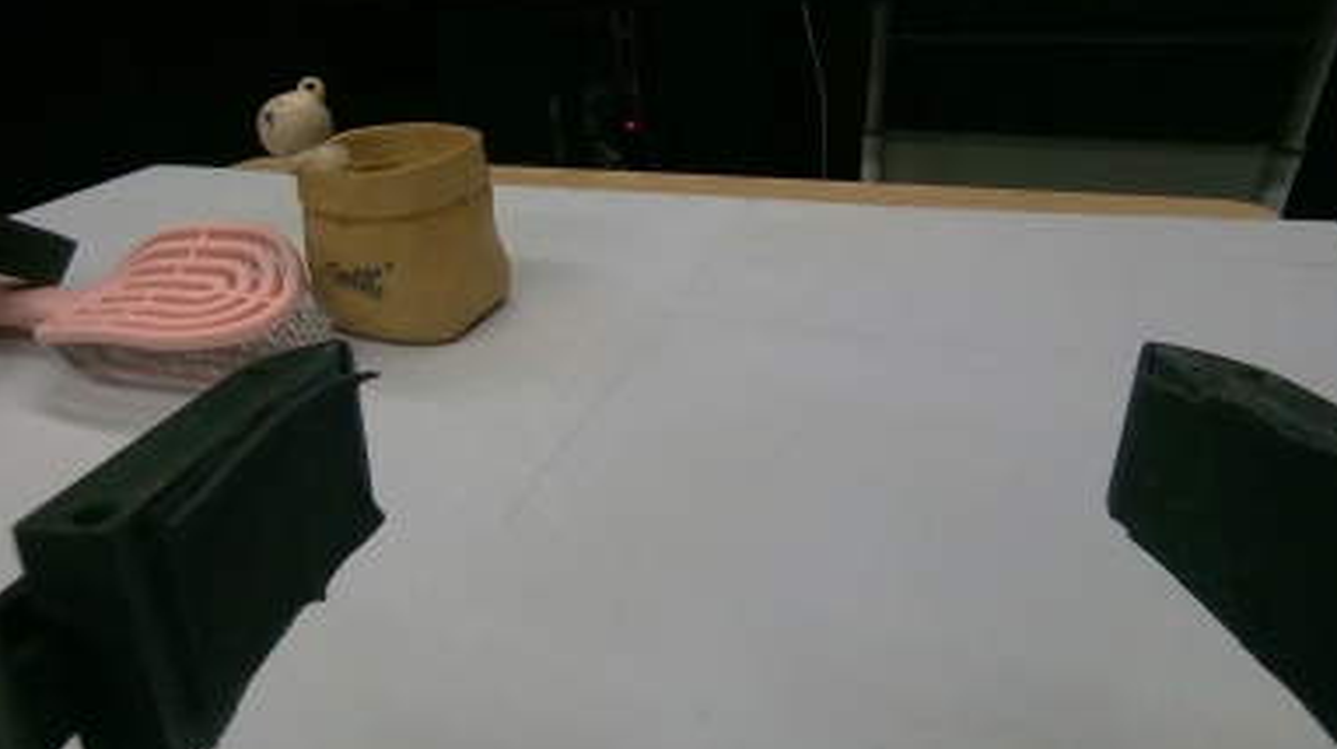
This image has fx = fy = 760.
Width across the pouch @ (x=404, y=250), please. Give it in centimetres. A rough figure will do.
8 cm
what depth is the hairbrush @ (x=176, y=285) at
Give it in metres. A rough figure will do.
Depth: 0.31 m.
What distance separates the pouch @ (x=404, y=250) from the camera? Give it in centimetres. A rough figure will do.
About 30 cm.
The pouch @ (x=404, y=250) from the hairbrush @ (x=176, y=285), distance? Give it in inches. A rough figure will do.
About 4 in.
